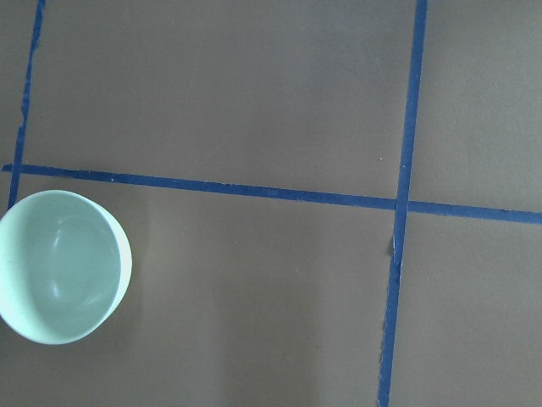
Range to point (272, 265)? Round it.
~15 in
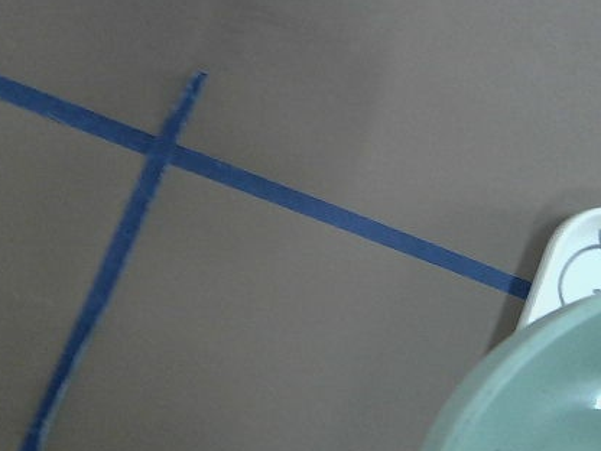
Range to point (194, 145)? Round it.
~12 in
